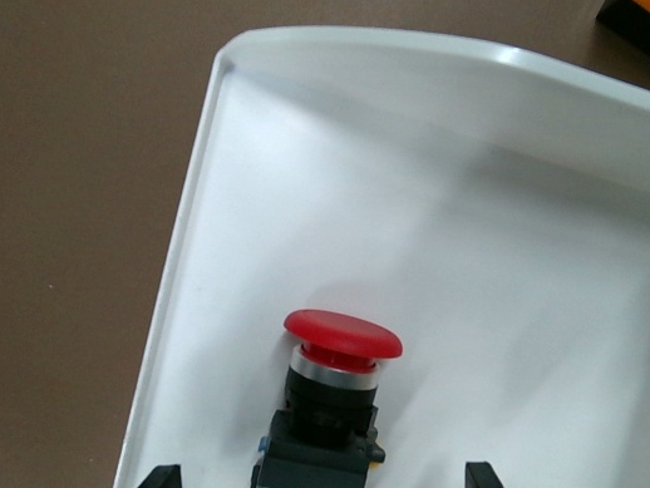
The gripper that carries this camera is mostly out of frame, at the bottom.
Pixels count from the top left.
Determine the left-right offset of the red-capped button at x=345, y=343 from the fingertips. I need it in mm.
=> right 8 millimeters
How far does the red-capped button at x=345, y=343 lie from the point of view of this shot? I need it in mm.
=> approx. 144 millimeters
